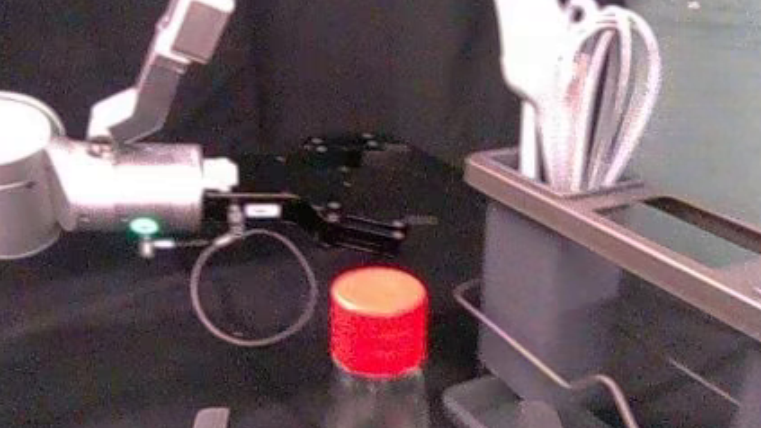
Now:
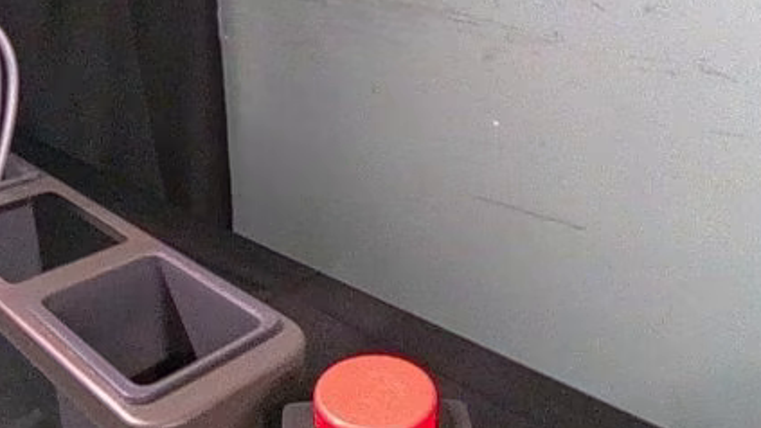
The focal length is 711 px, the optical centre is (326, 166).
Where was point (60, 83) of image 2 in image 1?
[461, 119]
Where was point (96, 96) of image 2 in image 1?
[490, 133]
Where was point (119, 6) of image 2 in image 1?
hidden
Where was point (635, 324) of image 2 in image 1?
out of view
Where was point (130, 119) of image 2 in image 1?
hidden
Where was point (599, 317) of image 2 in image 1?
out of view
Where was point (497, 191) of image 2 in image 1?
out of view
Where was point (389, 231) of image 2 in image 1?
out of view
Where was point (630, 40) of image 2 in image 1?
out of view
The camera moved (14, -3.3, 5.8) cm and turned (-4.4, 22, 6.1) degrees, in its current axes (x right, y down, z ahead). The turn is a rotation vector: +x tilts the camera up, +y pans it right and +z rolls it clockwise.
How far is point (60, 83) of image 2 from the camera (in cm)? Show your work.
Same point in image 1: (461, 119)
Lens distortion: small
Corrected for the turn = (461, 119) rotated by (4.4, -22, -6.1) degrees = (176, 63)
Shift in x = 176 - 60 = 116 px
Pixels from centre = 176 - 326 = -150 px
Depth = (focal length * move right - pixels from centre * move ahead) / shift = (711 * 14 - (-150) * 5.8) / 116 = (9954 - (-870)) / 116 = 10824 / 116 = 93.3 cm
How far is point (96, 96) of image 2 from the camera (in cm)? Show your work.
Same point in image 1: (490, 133)
Lens distortion: small
Corrected for the turn = (490, 133) rotated by (4.4, -22, -6.1) degrees = (206, 76)
Shift in x = 206 - 96 = 110 px
Pixels from centre = 206 - 326 = -120 px
Depth = (focal length * move right - pixels from centre * move ahead) / shift = (711 * 14 - (-120) * 5.8) / 110 = (9954 - (-696)) / 110 = 10650 / 110 = 96.8 cm
